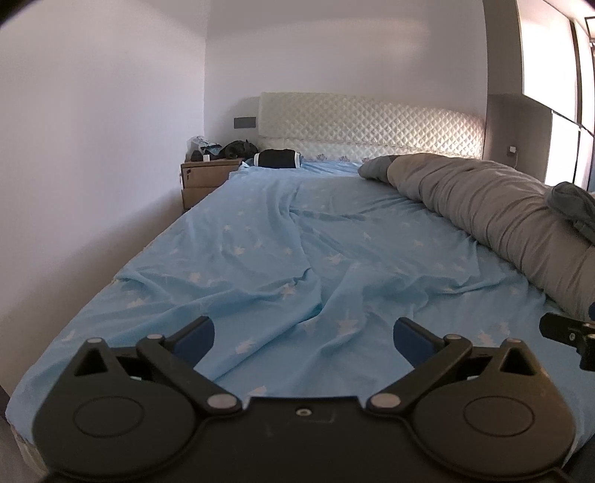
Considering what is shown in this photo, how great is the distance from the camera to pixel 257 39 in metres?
1.607

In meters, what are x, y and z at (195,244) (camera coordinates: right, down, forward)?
(-0.256, -0.027, 0.622)

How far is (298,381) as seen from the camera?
29.4cm

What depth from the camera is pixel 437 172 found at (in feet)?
2.755

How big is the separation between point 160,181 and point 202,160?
1.198 ft

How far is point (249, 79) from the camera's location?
176.2 cm

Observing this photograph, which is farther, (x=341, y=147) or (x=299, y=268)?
(x=341, y=147)

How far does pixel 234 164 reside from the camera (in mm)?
1652

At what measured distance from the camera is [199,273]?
0.502 metres

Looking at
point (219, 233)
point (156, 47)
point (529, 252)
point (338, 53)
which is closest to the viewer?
point (529, 252)

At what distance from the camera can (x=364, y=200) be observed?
99.3 centimetres

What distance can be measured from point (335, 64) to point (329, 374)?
2.052 metres

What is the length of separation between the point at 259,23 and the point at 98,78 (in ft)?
4.570

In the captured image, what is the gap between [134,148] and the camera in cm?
114.8

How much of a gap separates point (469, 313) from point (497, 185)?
0.415 meters

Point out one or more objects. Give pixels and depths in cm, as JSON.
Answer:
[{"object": "quilted white headboard", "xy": [372, 123], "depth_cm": 175.4}, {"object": "black roll", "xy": [277, 158], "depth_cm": 165.8}, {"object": "wooden nightstand", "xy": [202, 178], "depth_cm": 168.1}]

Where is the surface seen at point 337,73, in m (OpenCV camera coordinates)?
(0.248, -1.321, 1.691)

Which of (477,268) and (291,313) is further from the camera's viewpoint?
(477,268)
